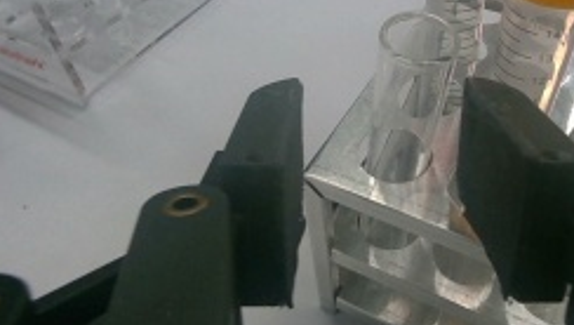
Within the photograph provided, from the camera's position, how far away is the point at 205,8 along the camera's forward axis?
30.9 centimetres

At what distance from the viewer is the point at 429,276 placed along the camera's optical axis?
136 millimetres

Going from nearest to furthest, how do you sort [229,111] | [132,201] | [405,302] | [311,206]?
[311,206] → [405,302] → [132,201] → [229,111]

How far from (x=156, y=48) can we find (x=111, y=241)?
0.121 metres

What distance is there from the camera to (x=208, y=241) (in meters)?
0.067

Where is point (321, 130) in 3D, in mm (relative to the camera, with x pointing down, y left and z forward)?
(-15, -16, 234)

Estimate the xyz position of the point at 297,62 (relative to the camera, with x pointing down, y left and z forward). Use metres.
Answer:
(-0.053, -0.006, 0.268)

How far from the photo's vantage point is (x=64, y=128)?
253 millimetres

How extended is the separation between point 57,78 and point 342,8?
156 mm

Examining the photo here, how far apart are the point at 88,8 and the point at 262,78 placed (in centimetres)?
8.7

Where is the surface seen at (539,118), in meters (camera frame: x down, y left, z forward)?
(-0.007, -0.042, 0.081)

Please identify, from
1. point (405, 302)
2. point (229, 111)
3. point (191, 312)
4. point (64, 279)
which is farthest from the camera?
point (229, 111)

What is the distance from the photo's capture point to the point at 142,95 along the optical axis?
26.2 centimetres

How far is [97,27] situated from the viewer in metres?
0.254

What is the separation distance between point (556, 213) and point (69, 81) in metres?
0.228

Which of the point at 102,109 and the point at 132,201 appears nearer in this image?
the point at 132,201

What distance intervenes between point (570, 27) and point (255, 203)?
6.8 centimetres

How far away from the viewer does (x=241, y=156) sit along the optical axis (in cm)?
8.1

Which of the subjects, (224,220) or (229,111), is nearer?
(224,220)

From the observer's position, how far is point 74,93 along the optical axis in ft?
0.841

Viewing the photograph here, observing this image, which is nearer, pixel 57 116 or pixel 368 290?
pixel 368 290

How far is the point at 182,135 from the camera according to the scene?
9.52 inches
